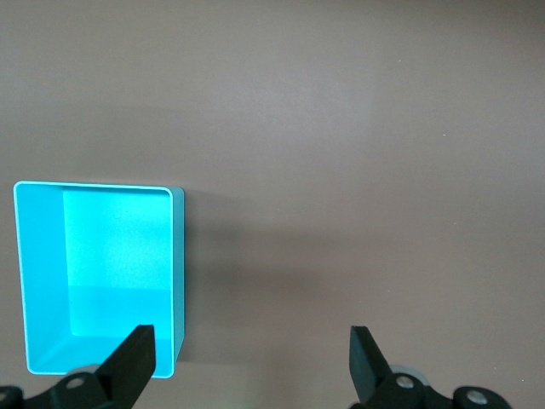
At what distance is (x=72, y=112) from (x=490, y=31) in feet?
2.406

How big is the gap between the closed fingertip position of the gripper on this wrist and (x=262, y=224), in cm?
44.5

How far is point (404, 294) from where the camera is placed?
24.87 inches

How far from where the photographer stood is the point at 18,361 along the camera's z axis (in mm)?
649

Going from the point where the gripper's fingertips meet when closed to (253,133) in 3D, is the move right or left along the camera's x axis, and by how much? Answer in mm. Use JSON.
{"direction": "left", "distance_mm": 28}

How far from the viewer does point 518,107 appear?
1.894 feet

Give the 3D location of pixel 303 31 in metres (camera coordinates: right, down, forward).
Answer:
(0.048, -0.298, 0.555)

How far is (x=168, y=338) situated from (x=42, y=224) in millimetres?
305

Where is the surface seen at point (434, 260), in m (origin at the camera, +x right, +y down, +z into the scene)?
(0.302, 0.099, 0.621)

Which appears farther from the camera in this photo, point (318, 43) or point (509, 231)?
point (509, 231)

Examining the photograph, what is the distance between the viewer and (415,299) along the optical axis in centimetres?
63.4

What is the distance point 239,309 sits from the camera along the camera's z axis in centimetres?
63.4

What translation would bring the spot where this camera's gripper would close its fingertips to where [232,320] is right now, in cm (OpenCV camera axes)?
(-7.3, 15.6, 47.4)

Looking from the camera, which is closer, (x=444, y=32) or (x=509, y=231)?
(x=444, y=32)

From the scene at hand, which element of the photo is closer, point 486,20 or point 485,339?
point 486,20

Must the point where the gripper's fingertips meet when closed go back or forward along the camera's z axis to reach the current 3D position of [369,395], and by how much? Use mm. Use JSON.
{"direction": "back", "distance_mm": 48}

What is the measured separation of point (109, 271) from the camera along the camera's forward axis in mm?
619

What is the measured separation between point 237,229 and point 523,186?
20.91 inches

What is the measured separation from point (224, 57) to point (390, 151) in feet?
1.090

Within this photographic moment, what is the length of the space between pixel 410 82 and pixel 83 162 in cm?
59.6

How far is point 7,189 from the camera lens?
1.949 ft

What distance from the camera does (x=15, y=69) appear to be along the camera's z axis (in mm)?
561

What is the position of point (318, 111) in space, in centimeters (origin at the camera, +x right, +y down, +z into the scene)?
(7.6, -16.9, 57.6)

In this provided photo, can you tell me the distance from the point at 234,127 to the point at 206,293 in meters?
0.314

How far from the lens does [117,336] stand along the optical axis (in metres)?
0.641
